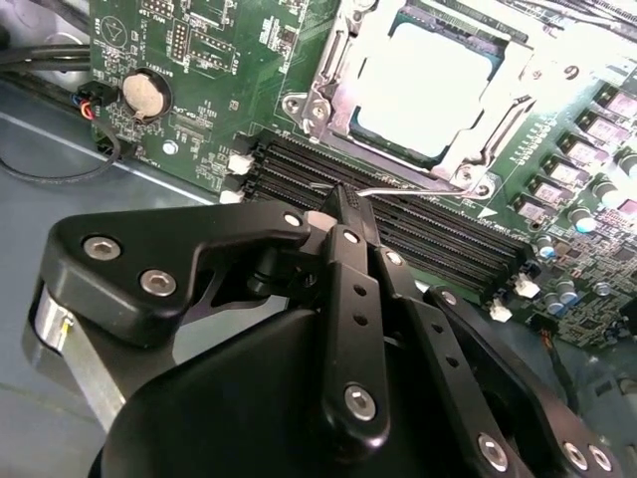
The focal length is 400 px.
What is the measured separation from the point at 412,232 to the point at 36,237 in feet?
0.554

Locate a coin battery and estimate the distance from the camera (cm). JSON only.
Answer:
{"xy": [145, 95], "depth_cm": 18.2}

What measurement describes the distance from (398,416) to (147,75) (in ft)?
0.575

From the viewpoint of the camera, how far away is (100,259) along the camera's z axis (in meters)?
0.071

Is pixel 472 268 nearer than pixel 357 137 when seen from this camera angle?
No

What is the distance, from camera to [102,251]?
0.240 feet

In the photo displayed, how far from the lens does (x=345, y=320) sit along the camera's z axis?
82mm

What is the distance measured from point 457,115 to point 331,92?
0.170 feet

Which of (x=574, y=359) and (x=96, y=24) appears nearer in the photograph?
(x=96, y=24)

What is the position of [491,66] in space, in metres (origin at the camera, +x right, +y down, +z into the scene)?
(0.064, -0.063, 0.145)

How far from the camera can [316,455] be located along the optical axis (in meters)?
0.062

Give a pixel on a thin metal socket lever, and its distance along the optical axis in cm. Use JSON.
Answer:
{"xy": [415, 191], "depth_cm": 18.7}

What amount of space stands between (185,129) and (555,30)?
0.162 meters

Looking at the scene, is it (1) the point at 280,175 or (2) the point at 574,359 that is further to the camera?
(2) the point at 574,359

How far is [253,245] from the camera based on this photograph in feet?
0.335

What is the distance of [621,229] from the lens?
17.9cm

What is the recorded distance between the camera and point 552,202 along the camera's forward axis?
0.177m

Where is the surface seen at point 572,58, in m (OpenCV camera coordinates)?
(0.094, -0.065, 0.143)

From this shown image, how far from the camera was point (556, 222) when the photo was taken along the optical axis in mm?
184
